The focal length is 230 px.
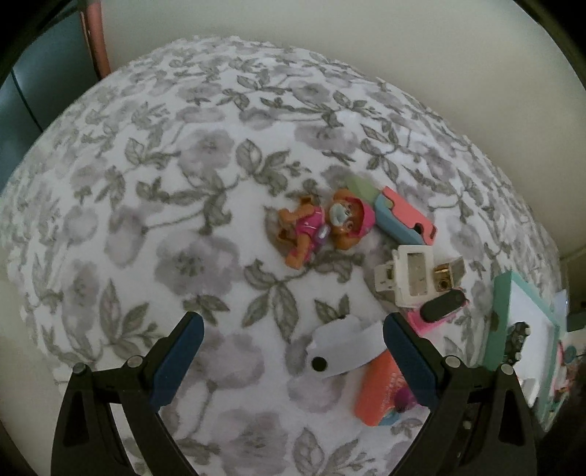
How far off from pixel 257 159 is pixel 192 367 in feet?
0.643

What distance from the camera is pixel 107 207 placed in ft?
0.563

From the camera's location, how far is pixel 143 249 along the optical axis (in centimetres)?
16.4

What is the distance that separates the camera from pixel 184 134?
21.4 cm

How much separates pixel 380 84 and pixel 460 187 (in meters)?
0.254

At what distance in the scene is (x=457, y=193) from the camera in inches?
9.50

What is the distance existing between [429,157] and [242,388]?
349mm

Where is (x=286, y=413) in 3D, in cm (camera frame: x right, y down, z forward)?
(-0.4, 12.1, 13.7)

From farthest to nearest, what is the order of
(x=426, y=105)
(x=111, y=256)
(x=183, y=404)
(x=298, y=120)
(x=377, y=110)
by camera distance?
(x=426, y=105)
(x=377, y=110)
(x=298, y=120)
(x=111, y=256)
(x=183, y=404)

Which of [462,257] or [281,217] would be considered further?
[462,257]

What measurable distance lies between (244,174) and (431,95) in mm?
441

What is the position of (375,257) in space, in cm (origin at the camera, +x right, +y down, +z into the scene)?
(7.4, 0.6, 19.1)

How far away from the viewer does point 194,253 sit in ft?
0.558

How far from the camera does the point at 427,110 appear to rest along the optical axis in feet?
1.049

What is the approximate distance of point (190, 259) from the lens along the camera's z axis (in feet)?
0.551

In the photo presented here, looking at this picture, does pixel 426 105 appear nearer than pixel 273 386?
No

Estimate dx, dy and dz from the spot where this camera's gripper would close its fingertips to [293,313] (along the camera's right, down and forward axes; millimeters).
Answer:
(2, 12, 35)

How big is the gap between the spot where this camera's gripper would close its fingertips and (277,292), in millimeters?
41

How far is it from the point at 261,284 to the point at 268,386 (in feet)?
0.257

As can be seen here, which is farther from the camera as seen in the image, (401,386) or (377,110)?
(377,110)

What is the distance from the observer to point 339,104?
270 millimetres

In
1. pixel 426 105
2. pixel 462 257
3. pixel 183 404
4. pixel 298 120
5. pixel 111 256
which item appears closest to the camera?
pixel 183 404

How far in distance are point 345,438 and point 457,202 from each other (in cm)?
29.9

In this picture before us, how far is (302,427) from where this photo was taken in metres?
0.134

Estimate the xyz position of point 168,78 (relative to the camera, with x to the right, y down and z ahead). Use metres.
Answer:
(-0.221, -0.310, 0.266)

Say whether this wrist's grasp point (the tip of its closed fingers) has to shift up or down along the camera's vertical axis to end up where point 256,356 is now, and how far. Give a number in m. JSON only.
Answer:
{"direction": "down", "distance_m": 0.042}

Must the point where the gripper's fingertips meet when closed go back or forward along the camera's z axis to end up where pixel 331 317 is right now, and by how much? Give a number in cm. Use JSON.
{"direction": "forward", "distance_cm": 3.8}
